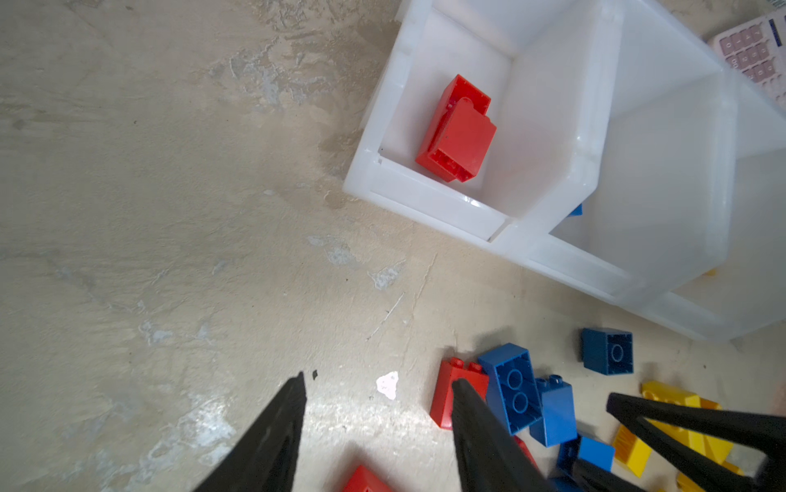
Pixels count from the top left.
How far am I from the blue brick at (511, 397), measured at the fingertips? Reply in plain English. The straight-line distance between the gripper tips and the blue brick at (511, 397) is 15.4 cm.
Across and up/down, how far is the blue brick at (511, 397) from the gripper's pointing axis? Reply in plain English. To line the gripper up with the blue brick at (511, 397) in its own frame, it should move 9.8 cm to the right and 9.8 cm down.
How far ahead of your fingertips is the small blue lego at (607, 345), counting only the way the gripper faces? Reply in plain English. Moving straight along its axis, the tool tip reaches the level of the small blue lego at (607, 345) after 10.4 cm.
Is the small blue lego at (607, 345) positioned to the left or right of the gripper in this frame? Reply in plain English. In this image, the small blue lego at (607, 345) sits on the gripper's right.
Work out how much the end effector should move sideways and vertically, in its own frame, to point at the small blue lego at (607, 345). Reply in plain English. The in-plane displacement from the gripper axis to the small blue lego at (607, 345) amounts to 19.3 cm to the right and 9.0 cm down.
